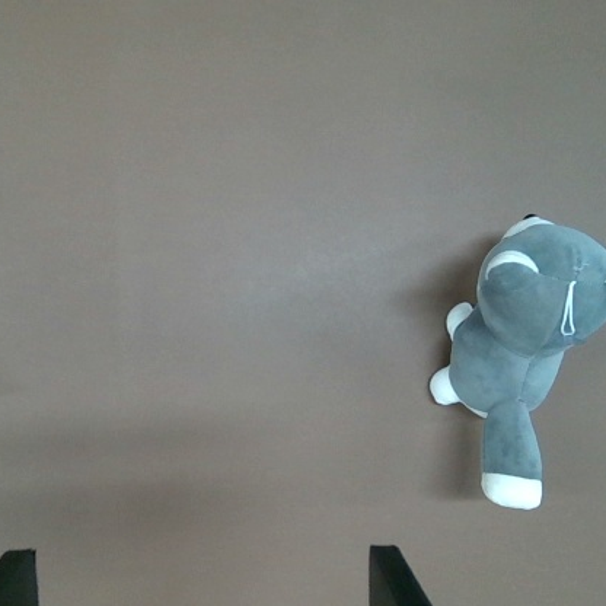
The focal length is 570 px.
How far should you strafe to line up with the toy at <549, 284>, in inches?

10.6 in to the right, approximately.

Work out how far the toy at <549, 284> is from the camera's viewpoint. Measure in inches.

18.3 in from the camera.

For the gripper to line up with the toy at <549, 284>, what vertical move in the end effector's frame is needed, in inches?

3.2 in up in the tool frame.

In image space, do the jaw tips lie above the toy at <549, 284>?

No.

